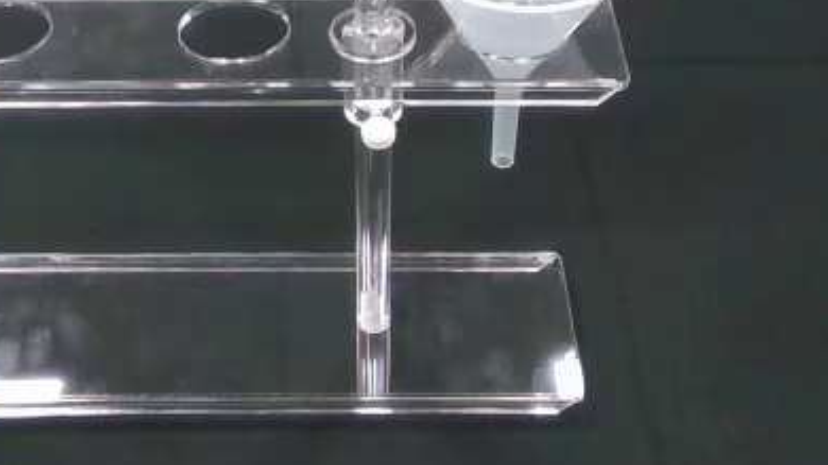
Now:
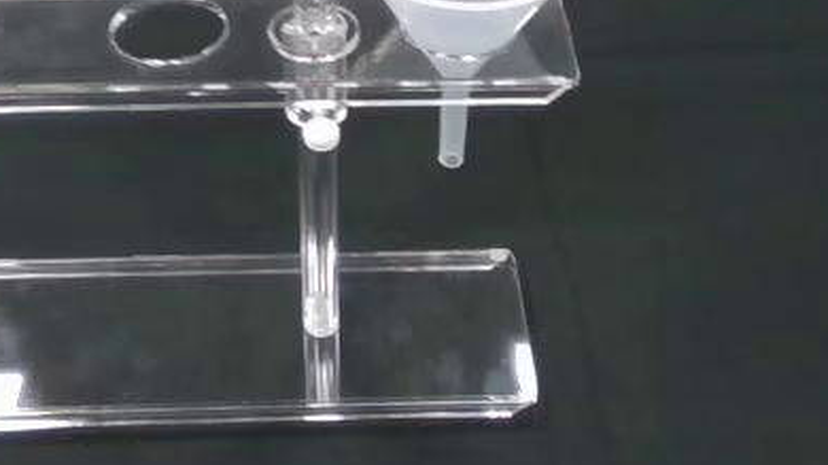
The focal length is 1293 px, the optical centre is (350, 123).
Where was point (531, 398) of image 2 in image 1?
[578, 396]
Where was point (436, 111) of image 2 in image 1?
[489, 111]
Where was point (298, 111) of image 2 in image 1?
[355, 110]
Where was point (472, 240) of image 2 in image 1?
[520, 243]
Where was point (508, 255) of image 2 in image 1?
[555, 258]
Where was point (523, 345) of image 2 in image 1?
[570, 344]
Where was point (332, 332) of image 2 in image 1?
[383, 328]
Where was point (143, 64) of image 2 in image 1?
[209, 63]
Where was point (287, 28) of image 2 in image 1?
[347, 30]
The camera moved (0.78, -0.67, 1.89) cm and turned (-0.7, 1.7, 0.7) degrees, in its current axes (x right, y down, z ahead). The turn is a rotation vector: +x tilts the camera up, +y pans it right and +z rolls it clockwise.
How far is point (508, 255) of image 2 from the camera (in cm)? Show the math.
Match in image 1: (555, 258)
Lens distortion: small
With the camera's turn undone = (555, 258) rotated by (0.7, -1.7, -0.7) degrees = (517, 239)
Shift in y = 239 - 255 = -16 px
Pixels from centre = 239 - 123 = 116 px
Depth = (focal length * move down - pixels from centre * move ahead) / shift = (1293 * (-0.67) - 116 * 1.89) / (-16) = (-866.31 - 219.24) / (-16) = -1085.55 / (-16) = 67.8 cm
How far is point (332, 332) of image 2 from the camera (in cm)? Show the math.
Match in image 1: (383, 328)
Lens distortion: small
With the camera's turn undone = (383, 328) rotated by (0.7, -1.7, -0.7) degrees = (347, 312)
Shift in y = 312 - 332 = -20 px
Pixels from centre = 312 - 123 = 189 px
Depth = (focal length * move down - pixels from centre * move ahead) / shift = (1293 * (-0.67) - 189 * 1.89) / (-20) = (-866.31 - 357.21) / (-20) = -1223.52 / (-20) = 61.2 cm
